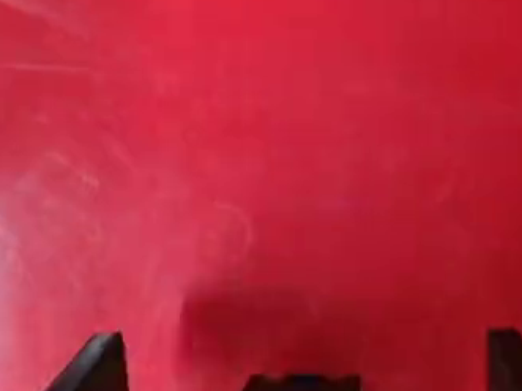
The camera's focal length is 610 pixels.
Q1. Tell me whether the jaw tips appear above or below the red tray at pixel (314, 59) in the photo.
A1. Below.

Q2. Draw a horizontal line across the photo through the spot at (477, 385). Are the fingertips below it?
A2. No.

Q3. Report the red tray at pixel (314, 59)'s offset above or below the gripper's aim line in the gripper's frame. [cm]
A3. 7.1 centimetres up.

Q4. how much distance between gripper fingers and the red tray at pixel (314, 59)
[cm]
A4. Approximately 7.4 centimetres.

